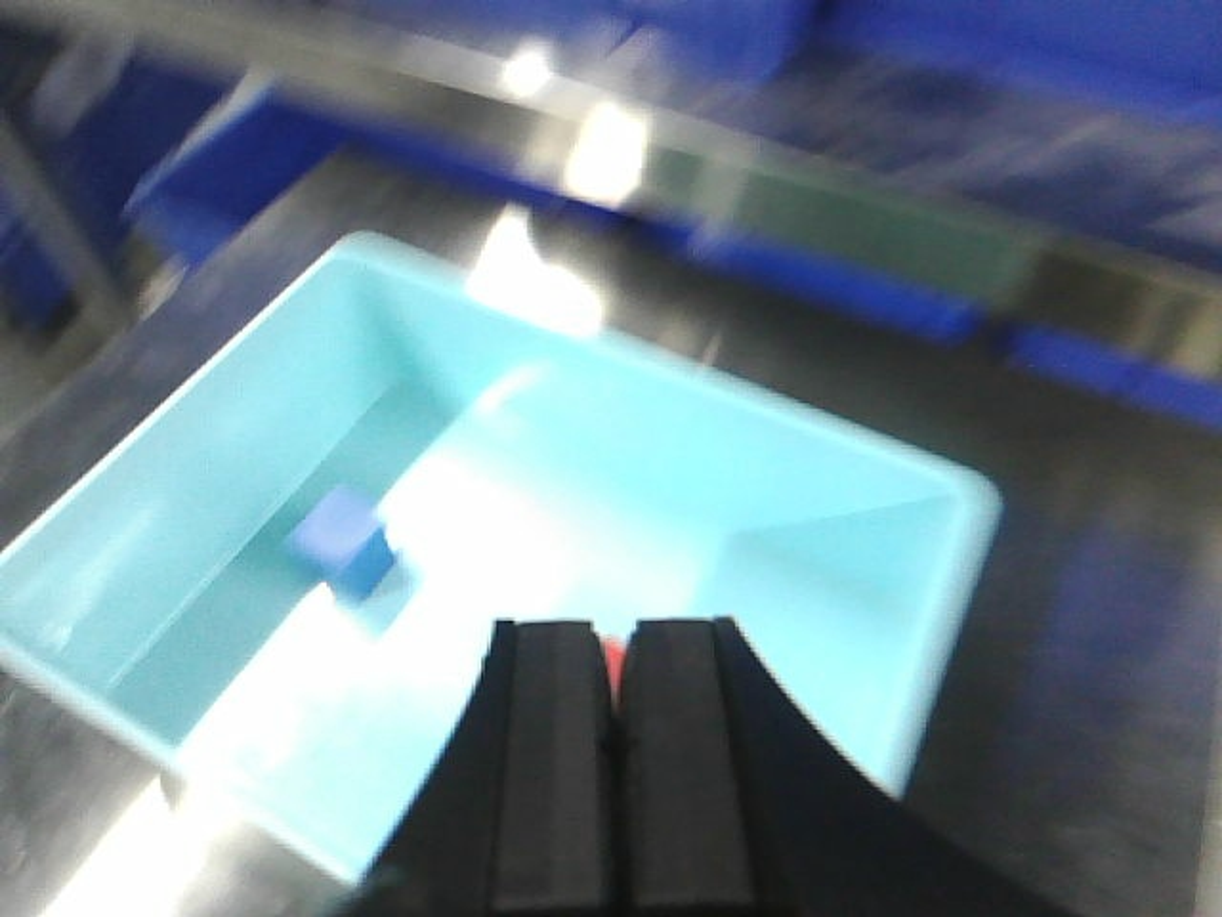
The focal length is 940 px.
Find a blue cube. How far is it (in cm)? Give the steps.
Location: (337, 539)
Endpoints: (315, 508), (383, 575)
Size in the image = √((383 − 315)² + (575 − 508)²) = 95 px
Real size ≈ 4.5 cm
Distance from the camera = focal length × real size / size in the image = 940 × 4.5 / 95 = 44.5 cm
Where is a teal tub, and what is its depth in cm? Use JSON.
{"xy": [554, 472], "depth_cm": 49.2}
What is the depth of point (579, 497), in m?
0.48
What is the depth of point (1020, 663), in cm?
43.5
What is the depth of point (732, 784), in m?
0.09
